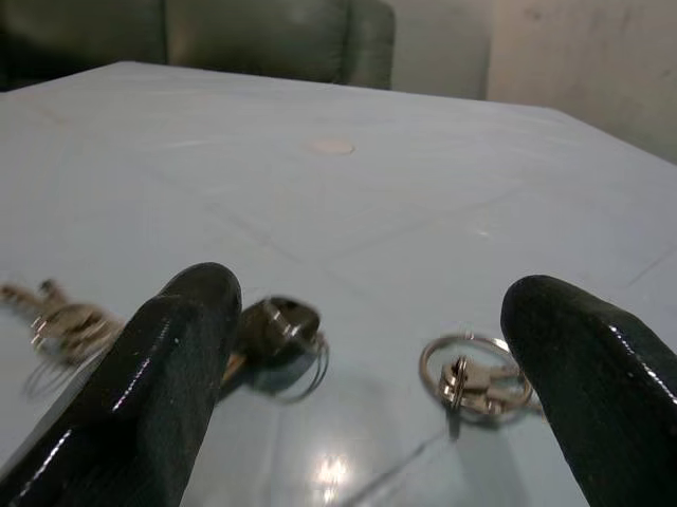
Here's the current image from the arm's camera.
<question>Measure the straight-line distance from the ringed key at [476, 381] to the black-headed key at [277, 322].
A) 3.2 centimetres
B) 5.3 centimetres
C) 8.5 centimetres</question>
<answer>C) 8.5 centimetres</answer>
<question>Tell me how far into the scene the ringed key at [476, 381] sits, measured from the camera.
A) 17.5 centimetres
B) 9.9 centimetres
C) 5.6 centimetres
D) 3.2 centimetres</question>
<answer>A) 17.5 centimetres</answer>
<question>What's the camera depth reading for the black-headed key at [277, 322]?
A) 11.8 centimetres
B) 17.3 centimetres
C) 25.4 centimetres</question>
<answer>B) 17.3 centimetres</answer>
<question>Tell me the distance between the camera and point [253, 427].
A) 59.2 centimetres
B) 7.5 centimetres
C) 15.0 centimetres
D) 29.8 centimetres</question>
<answer>C) 15.0 centimetres</answer>
<question>Camera distance of point [566, 365]?
A) 7.9 centimetres
B) 13.6 centimetres
C) 2.6 centimetres
D) 4.5 centimetres</question>
<answer>A) 7.9 centimetres</answer>
<question>Point [566, 365] and point [525, 399]: distance?
A) 10.3 centimetres
B) 5.3 centimetres</question>
<answer>A) 10.3 centimetres</answer>
<question>Point [627, 133] is how far from the camera?
A) 157.4 centimetres
B) 84.9 centimetres</question>
<answer>B) 84.9 centimetres</answer>
<question>Check: point [469, 448] nearer than 6 centimetres to camera?
A) Yes
B) No</question>
<answer>B) No</answer>
